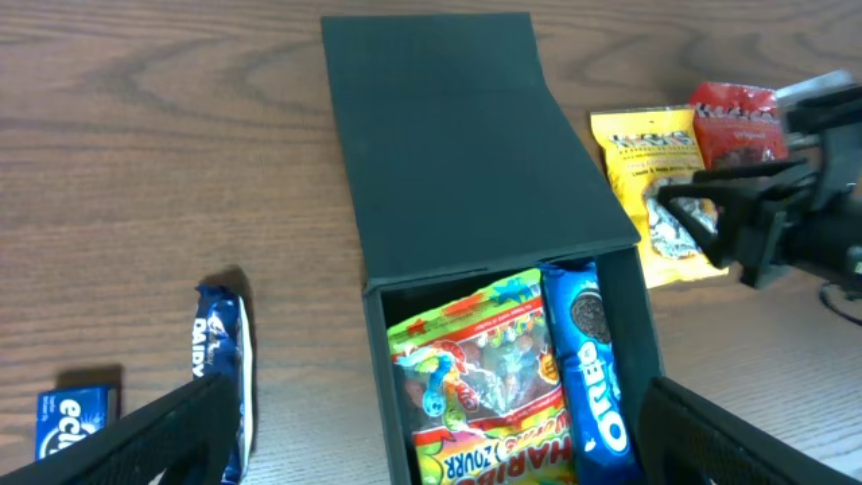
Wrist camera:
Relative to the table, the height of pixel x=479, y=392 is 26 millimeters.
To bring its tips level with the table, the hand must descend 260 millimeters.
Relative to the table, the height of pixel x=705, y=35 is 0 millimeters.
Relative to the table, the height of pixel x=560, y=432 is 22 millimeters.
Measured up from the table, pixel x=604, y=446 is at 44 millimeters.
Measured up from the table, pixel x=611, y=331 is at 34 millimeters.
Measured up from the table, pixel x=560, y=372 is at 21 millimeters.
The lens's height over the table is 357 millimeters.
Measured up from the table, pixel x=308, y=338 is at 0 millimeters.
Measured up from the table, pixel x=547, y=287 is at 26 millimeters.
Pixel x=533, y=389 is 22 millimeters above the table.
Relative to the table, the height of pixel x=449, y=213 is 63 millimeters.
